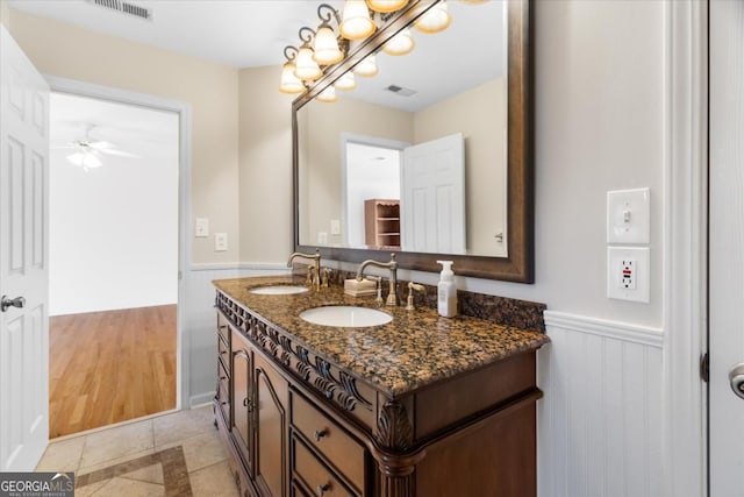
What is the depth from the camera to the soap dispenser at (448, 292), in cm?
113.2
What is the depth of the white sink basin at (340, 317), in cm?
135.5
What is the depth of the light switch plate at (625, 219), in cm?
80.7
